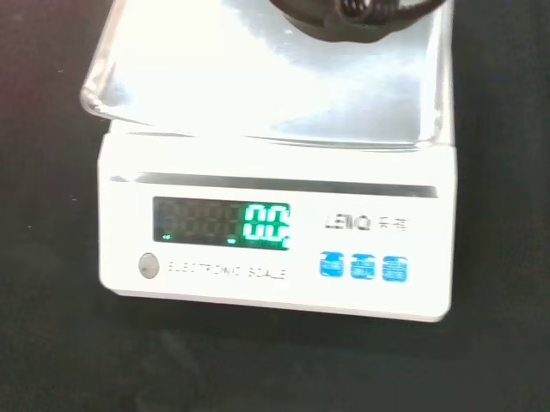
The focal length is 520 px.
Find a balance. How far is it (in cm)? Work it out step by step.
Location: (275, 172)
Edges: (98, 160), (455, 160)
Apparent size = 455 - 98 = 357 px
True size ~ 18.9 cm
Depth = focal length * true size / apparent size = 520 * 18.9 / 357 = 27.5 cm
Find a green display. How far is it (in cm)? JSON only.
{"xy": [265, 225], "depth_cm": 27.8}
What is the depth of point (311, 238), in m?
0.275
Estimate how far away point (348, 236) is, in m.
0.272
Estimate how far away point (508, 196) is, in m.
0.314
